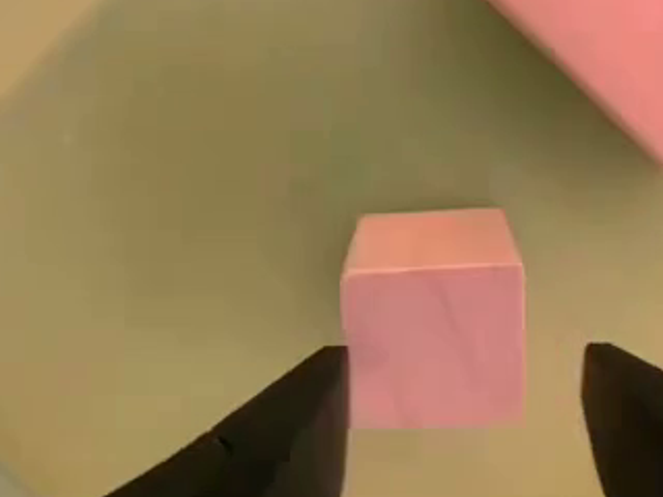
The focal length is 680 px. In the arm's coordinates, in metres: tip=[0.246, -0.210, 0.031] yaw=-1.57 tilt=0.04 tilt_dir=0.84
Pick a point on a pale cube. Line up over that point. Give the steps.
Pale cube: at (434, 313)
Spot straight below the gripper: (481, 380)
Gap right in the image ≈ -0.008 m
Gap up in the image ≈ 0.012 m
Image right, in the arm's axes = (cos(yaw), sin(yaw)) = (cos(-1.57), sin(-1.57)) = (0.001, -1.000)
Image up, in the arm's axes = (-sin(yaw), cos(yaw)) = (1.000, 0.001)
Move = gap right × image right + gap up × image up = -0.008 × (0.001, -1.000) + 0.012 × (1.000, 0.001) = (0.012, 0.008) m
Goal = tip + move = (0.246, -0.210) + (0.012, 0.008) = (0.258, -0.202) m
Length of the move = √(0.012² + 0.008²) = 0.014 m
Lined up before moving (within 0.02 m)? 0.014 < 0.02, so yes
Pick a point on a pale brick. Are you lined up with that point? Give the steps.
Pale brick: at (641, 34)
Spot straight below the gripper: (481, 380)
Gap right in the image ≈ 0.025 m
Gap up in the image ≈ 0.053 m
Image right, in the arm's axes = (cos(yaw), sin(yaw)) = (cos(-1.57), sin(-1.57)) = (0.001, -1.000)
Image up, in the arm's axes = (-sin(yaw), cos(yaw)) = (1.000, 0.001)
Move = gap right × image right + gap up × image up = 0.025 × (0.001, -1.000) + 0.053 × (1.000, 0.001) = (0.053, -0.025) m
Goal = tip + move = (0.246, -0.210) + (0.053, -0.025) = (0.299, -0.235) m
Length of the move = √(0.053² + (-0.025)²) = 0.059 m
Lined up (within 0.02 m)? 0.059 ≥ 0.02, so no
